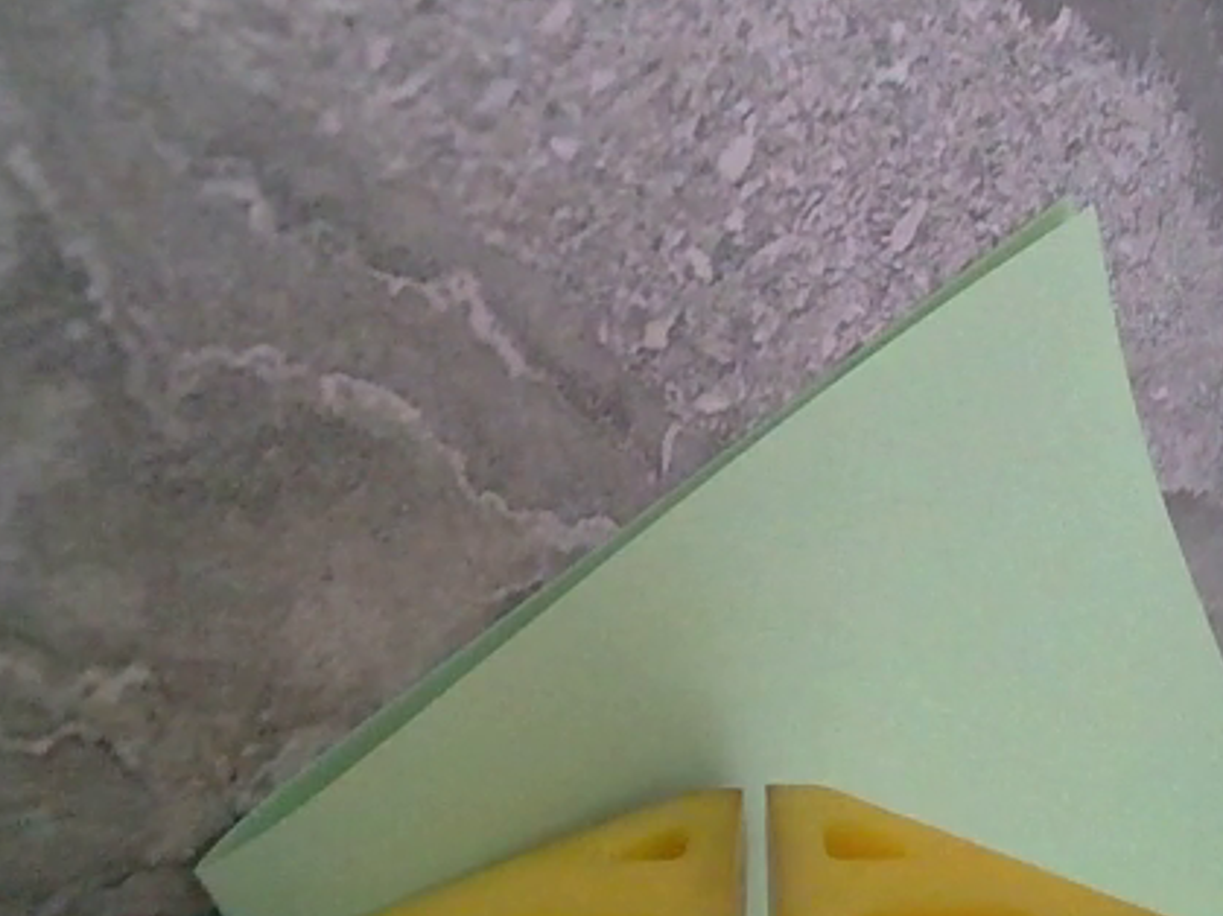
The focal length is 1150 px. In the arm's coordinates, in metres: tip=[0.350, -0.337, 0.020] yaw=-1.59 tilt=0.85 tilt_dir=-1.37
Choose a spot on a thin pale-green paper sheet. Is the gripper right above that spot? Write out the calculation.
Thin pale-green paper sheet: at (915, 605)
Where the gripper would land: (708, 826)
Error right in the image ≈ 0.029 m
Error up in the image ≈ 0.010 m
Image right, in the arm's axes = (cos(yaw), sin(yaw)) = (cos(-1.59), sin(-1.59)) = (-0.019, -1.000)
Image up, in the arm's axes = (-sin(yaw), cos(yaw)) = (1.000, -0.019)
Move = error right × image right + error up × image up = 0.029 × (-0.019, -1.000) + 0.010 × (1.000, -0.019) = (0.009, -0.029) m
Target = tip + move = (0.350, -0.337) + (0.009, -0.029) = (0.359, -0.366) m
Distance to move = √(0.009² + (-0.029)²) = 0.030 m
Lined up (within 0.02 m)? 0.030 ≥ 0.02, so no
